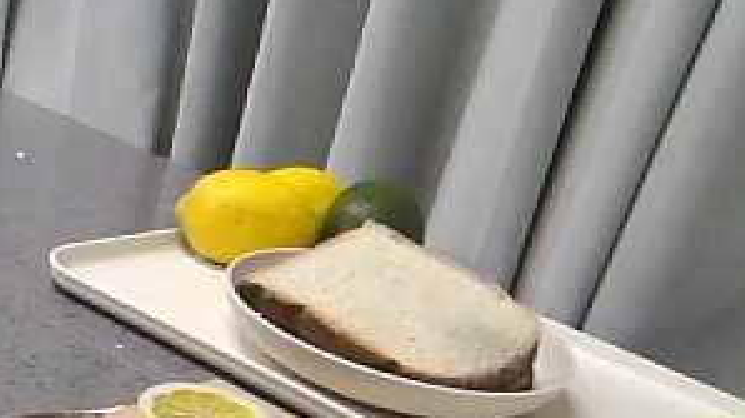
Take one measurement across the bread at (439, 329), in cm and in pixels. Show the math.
Physical size ≈ 14.0 cm
Endpoints: (293, 258), (532, 374)
Apparent size = √((532 - 293)² + (374 - 258)²) = 266 px
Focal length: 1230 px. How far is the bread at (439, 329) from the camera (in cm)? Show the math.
Depth = focal length × physical size / apparent size = 1230 × 14.0 / 266 = 64.7 cm
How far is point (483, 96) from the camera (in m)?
0.87
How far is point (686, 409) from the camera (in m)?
0.71
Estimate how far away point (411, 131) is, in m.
0.93
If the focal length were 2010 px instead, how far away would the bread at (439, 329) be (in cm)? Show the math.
Depth = focal length × physical size / apparent size = 2010 × 14.0 / 266 = 105.8 cm
